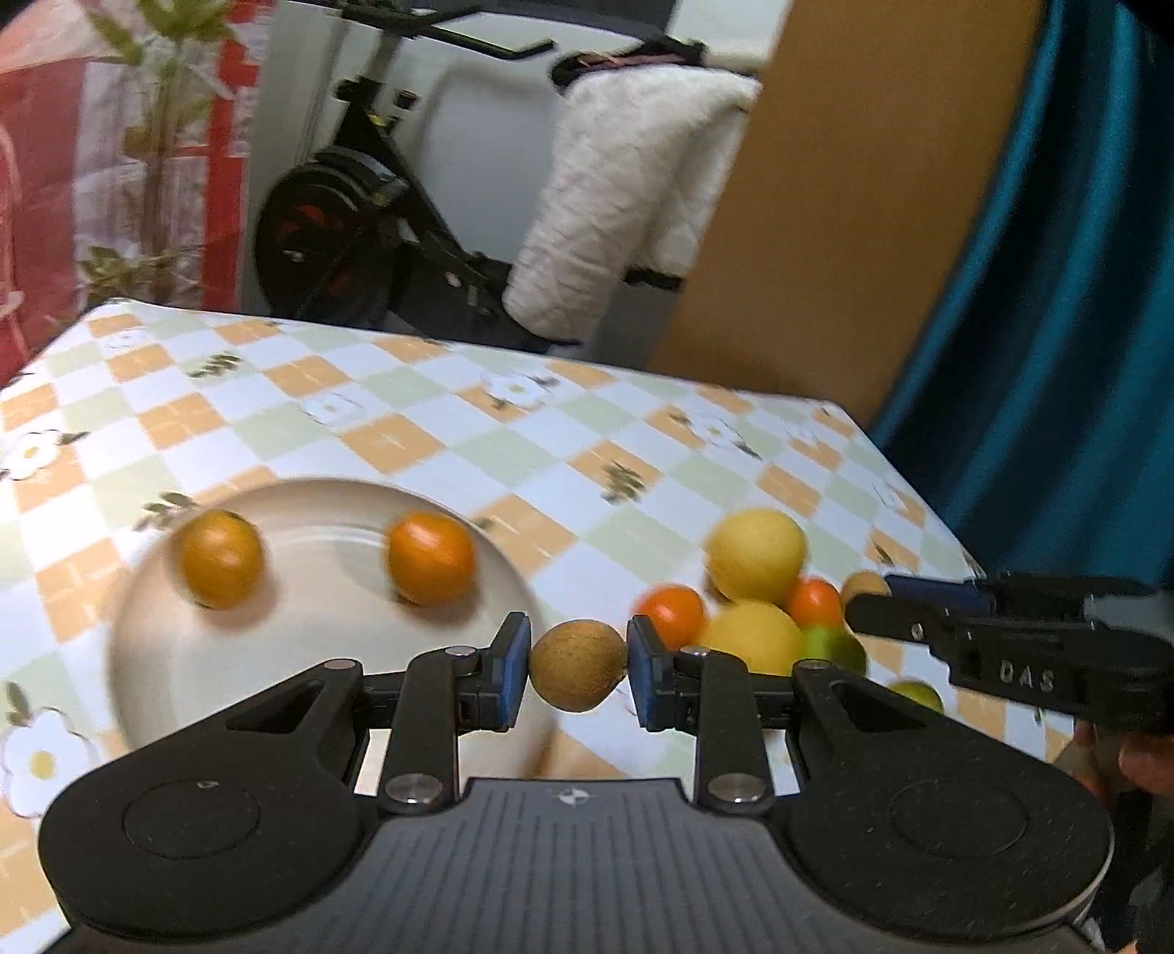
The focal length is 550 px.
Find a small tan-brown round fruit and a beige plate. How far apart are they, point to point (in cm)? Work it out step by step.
Small tan-brown round fruit: pixel (580, 657), depth ~ 13.3 cm
Beige plate: pixel (181, 660), depth ~ 18.6 cm
Difference across the image ~ 17.5 cm
Depth difference = 18.6 - 13.3 = 5.3 cm
Distance = sqrt(difference across the image**2 + depth difference**2) = sqrt(17.5**2 + 5.3**2) = 18.3 cm
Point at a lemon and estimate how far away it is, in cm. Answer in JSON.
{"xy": [756, 551], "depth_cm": 29.3}
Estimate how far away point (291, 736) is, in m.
0.067
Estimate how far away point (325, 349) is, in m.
0.425
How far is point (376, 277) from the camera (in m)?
1.113
